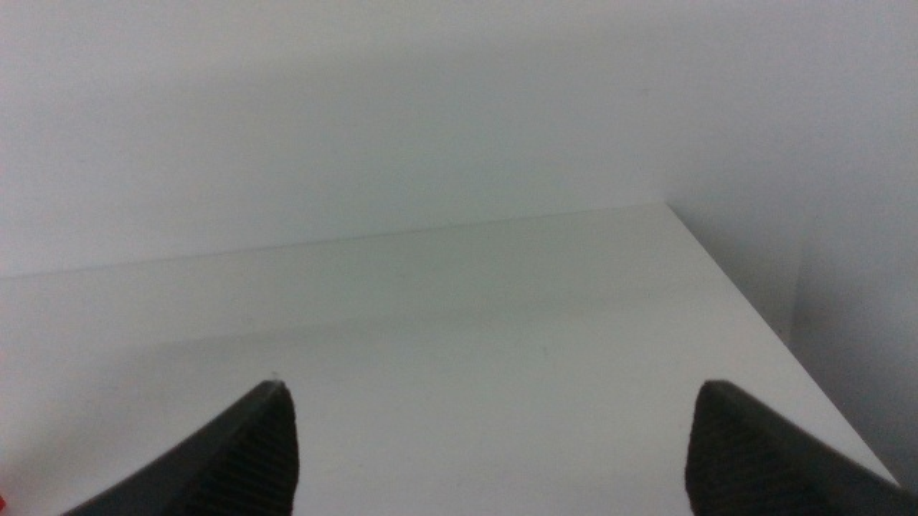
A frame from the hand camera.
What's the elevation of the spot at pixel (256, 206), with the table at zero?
Its height is 0.040 m.
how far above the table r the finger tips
The drop is 0.187 m.
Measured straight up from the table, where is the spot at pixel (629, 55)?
Its height is 0.150 m.
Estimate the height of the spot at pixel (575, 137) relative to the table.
Its height is 0.078 m.
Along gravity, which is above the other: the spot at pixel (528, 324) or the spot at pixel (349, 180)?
It's the spot at pixel (349, 180).
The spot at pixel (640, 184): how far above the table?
It's 0.023 m up.
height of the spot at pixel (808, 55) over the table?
Its height is 0.134 m.
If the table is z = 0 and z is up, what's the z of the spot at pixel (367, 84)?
It's 0.148 m up.
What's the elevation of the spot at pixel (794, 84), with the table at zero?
Its height is 0.109 m.
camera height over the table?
It's 0.269 m up.
